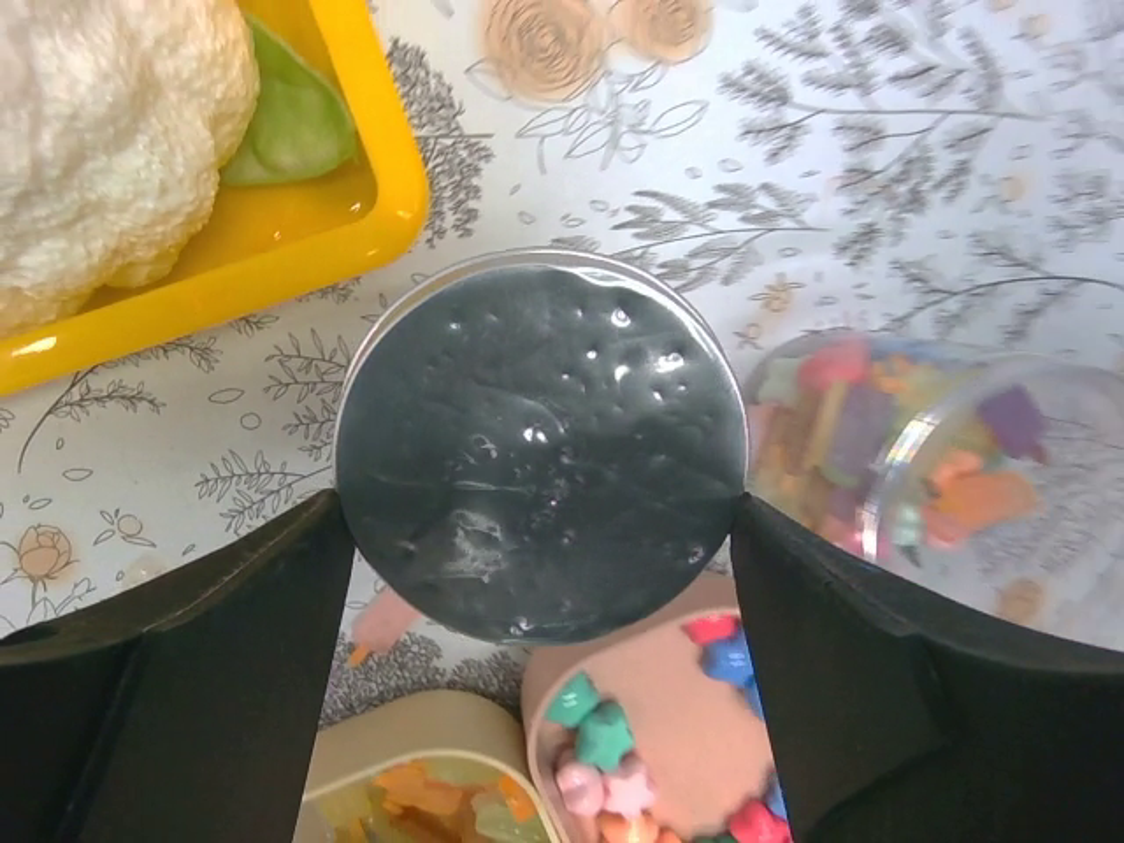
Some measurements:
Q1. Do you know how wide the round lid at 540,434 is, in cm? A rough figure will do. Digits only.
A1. 8

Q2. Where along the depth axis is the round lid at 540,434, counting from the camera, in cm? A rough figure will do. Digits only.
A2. 13

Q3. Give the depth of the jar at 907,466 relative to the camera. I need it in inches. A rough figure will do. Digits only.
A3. 7

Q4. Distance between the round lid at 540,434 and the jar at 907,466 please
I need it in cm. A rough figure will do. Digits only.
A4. 10

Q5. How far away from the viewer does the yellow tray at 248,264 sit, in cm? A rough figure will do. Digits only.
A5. 16

